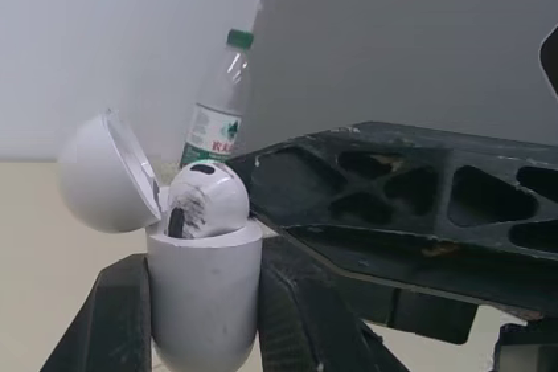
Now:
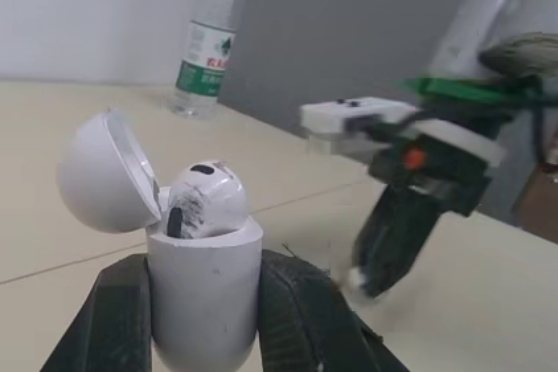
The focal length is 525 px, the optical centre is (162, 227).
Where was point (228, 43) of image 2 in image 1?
[234, 126]
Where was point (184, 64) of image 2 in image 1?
[188, 146]
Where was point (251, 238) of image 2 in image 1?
moved
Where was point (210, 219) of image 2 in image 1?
moved
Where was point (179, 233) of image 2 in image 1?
moved
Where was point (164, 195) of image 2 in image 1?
moved
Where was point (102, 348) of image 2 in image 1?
on the gripper
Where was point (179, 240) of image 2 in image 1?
moved
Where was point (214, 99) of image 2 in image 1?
hidden
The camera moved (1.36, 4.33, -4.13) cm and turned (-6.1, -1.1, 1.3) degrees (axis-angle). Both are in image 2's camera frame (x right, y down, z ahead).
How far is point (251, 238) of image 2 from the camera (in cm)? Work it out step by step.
Same point in image 1: it moved, so can't triangulate
Depth ≈ 8.5 cm
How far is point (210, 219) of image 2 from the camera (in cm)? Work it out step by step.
Same point in image 1: it moved, so can't triangulate
Depth ≈ 8.5 cm
